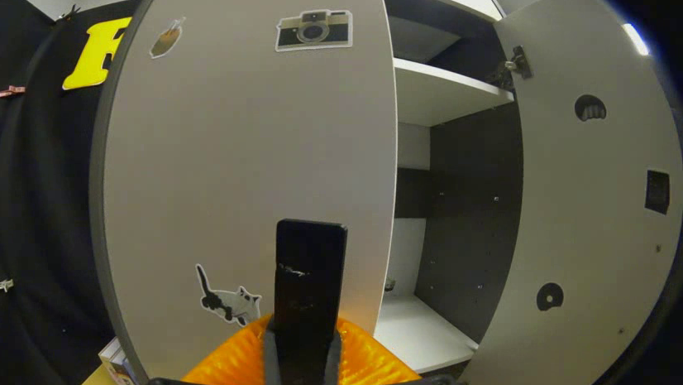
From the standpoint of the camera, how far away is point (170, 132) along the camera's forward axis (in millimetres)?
167

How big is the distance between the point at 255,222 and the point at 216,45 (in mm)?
162

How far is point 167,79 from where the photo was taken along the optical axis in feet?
0.55

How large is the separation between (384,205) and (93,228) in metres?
0.25

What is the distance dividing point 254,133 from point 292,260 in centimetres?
10.2

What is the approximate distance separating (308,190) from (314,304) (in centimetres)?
8.0

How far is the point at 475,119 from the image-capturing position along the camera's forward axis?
412mm

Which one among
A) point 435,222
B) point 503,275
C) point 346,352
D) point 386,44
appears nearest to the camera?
point 346,352

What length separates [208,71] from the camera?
0.17 m

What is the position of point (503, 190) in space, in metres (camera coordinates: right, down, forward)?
(0.251, -0.007, 0.351)

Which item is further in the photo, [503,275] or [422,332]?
[422,332]

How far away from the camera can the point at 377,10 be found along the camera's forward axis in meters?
0.16

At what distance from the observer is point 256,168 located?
163mm

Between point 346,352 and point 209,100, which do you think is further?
point 209,100

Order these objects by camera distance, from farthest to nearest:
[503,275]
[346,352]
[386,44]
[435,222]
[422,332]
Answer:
[435,222] → [422,332] → [503,275] → [386,44] → [346,352]

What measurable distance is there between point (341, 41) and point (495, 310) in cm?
42.9

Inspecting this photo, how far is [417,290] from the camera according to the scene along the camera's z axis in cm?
59.1

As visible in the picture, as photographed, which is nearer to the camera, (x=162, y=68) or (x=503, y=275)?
(x=162, y=68)

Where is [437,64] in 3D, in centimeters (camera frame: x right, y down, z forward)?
(22.9, -32.4, 50.6)

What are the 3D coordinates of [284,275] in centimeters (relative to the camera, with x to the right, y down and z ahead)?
(-2.3, 4.0, 10.6)

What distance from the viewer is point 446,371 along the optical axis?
330 millimetres

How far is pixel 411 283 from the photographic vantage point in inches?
23.48
